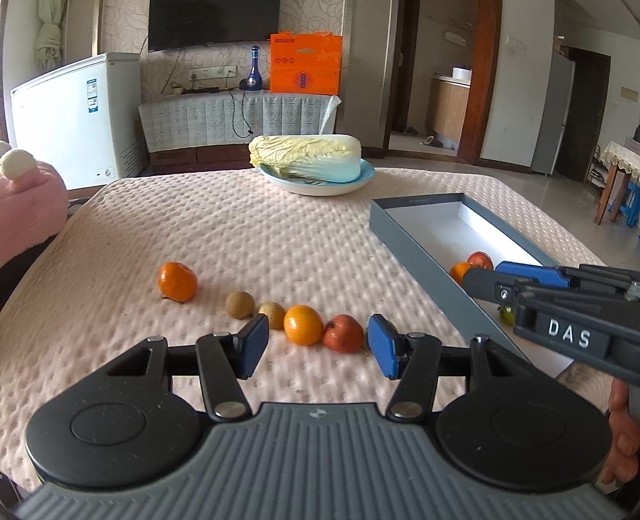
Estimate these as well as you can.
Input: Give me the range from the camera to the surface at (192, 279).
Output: 26.6 centimeters.
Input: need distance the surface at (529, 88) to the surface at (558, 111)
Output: 61.7 centimeters.
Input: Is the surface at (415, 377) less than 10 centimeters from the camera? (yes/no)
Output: Yes.
